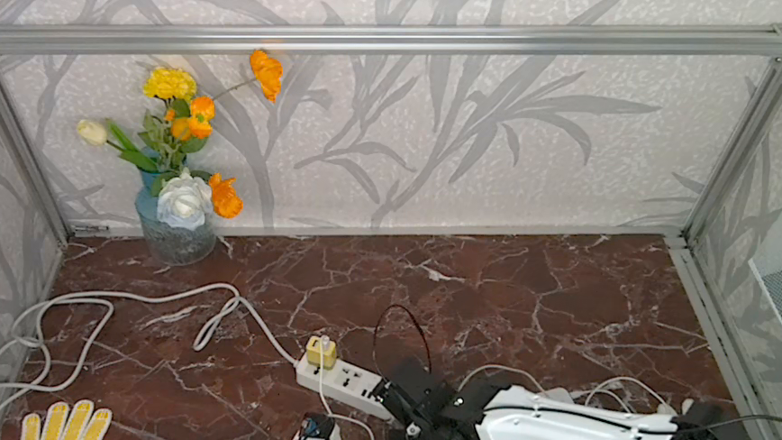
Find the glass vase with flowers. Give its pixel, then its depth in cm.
(178, 206), 90.1 cm
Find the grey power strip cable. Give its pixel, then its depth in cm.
(95, 297), 113.7 cm
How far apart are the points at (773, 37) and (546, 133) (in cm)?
33.9
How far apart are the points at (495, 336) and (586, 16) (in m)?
0.501
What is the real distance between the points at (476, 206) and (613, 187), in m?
0.248
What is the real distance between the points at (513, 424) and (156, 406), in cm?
59.7
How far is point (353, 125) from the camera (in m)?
1.107
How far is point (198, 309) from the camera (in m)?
1.124
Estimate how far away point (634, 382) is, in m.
1.021
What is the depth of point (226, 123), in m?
1.093
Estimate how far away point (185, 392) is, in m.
1.020
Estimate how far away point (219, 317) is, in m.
1.106
